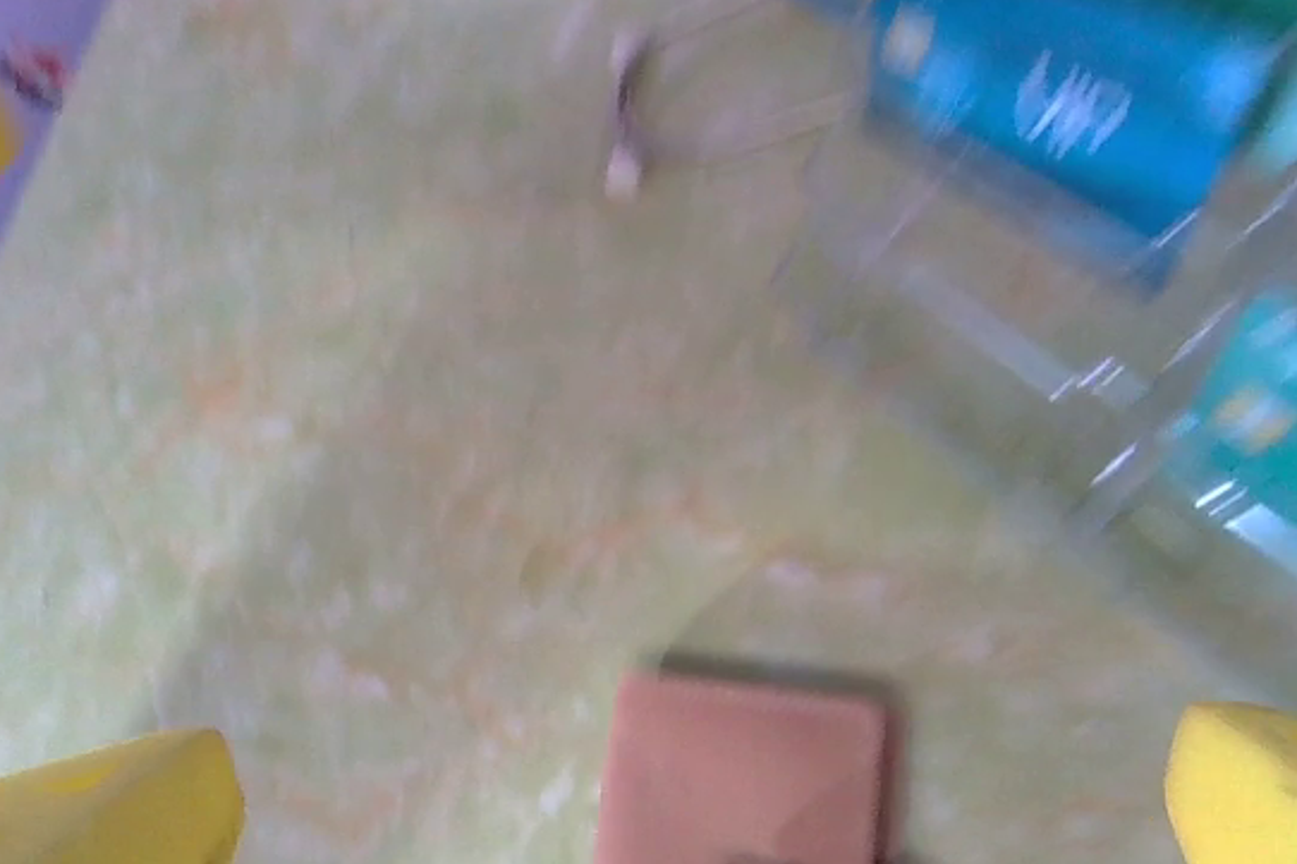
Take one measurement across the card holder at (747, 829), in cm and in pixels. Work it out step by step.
True span ≈ 7.7 cm
Opposite edges: (599, 811), (896, 811)
Apparent span = 896 − 599 = 297 px
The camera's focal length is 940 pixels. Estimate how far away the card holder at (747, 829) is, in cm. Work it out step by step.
Depth = focal length × true span / apparent span = 940 × 7.7 / 297 = 24.4 cm
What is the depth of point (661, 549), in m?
0.280
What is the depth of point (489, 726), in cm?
28.8
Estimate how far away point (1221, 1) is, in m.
0.158
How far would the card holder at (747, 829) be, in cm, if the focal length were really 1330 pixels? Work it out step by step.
Depth = focal length × true span / apparent span = 1330 × 7.7 / 297 = 34.5 cm
